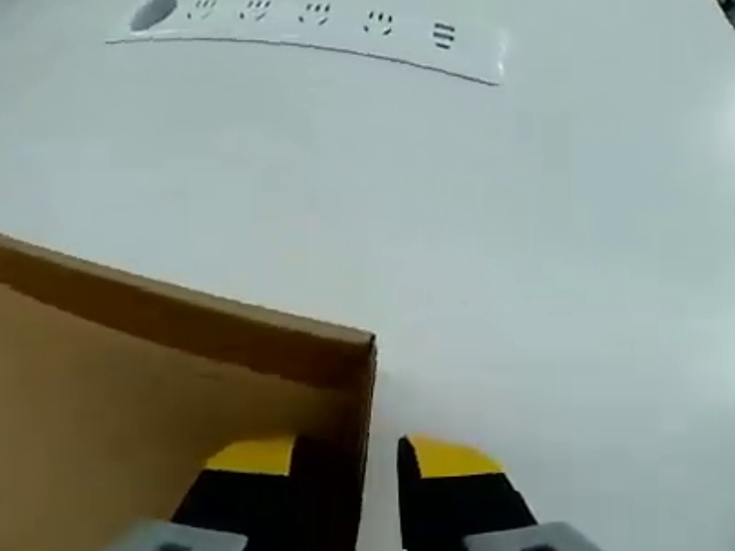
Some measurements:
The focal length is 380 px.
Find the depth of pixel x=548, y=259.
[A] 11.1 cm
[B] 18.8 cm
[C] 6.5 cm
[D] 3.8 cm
B
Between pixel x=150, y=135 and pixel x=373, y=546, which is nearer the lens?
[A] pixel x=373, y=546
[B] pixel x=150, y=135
A
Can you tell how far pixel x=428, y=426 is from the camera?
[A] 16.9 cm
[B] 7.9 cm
A
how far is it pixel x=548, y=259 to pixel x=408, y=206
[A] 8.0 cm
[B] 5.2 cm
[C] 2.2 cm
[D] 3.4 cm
A
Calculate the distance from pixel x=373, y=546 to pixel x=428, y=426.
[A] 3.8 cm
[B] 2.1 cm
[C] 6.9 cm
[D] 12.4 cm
C
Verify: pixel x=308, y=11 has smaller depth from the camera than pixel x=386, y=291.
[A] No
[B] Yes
A
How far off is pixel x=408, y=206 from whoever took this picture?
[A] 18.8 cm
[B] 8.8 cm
A
